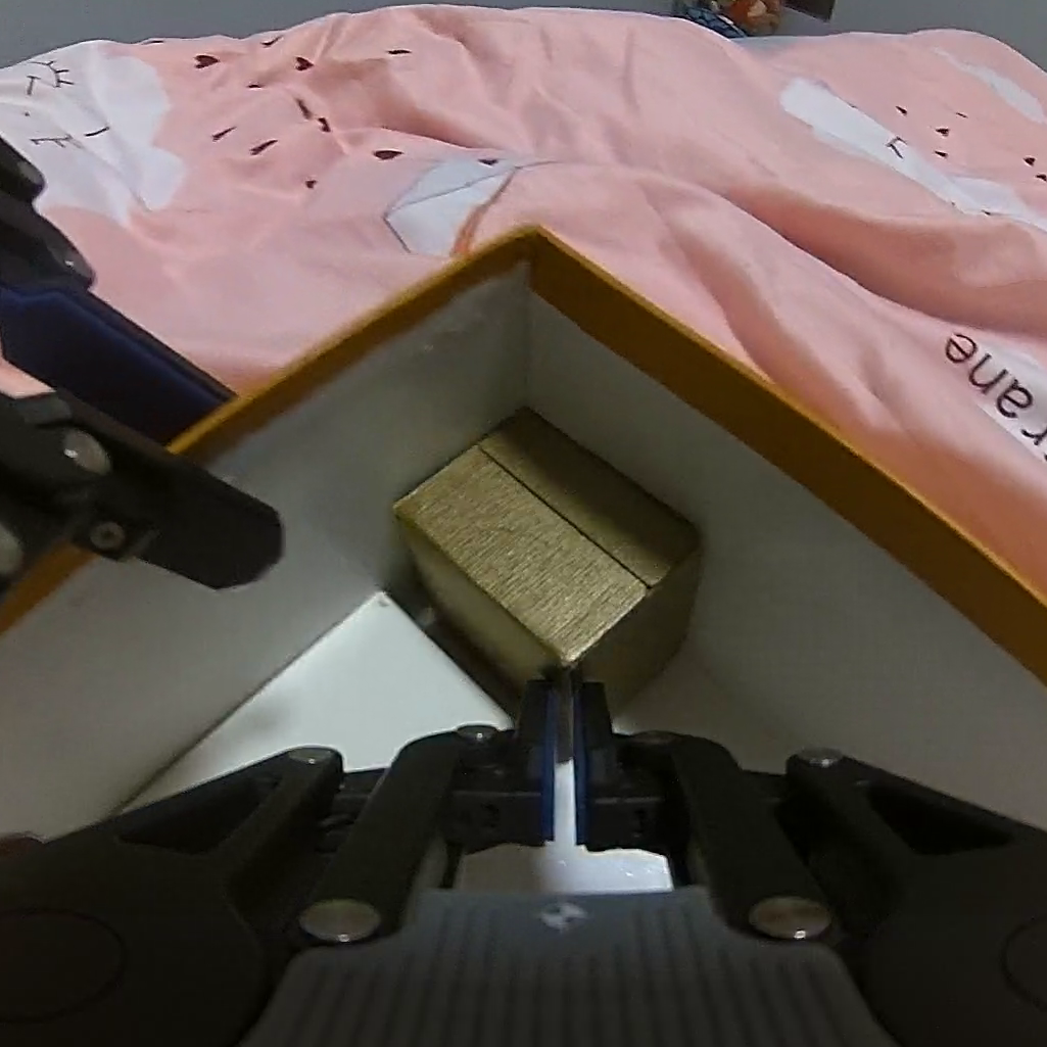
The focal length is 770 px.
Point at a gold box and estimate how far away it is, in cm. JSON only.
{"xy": [542, 554], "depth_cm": 17.1}
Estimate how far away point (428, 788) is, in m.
0.085
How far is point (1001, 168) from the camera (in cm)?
48.9
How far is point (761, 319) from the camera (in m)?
0.275
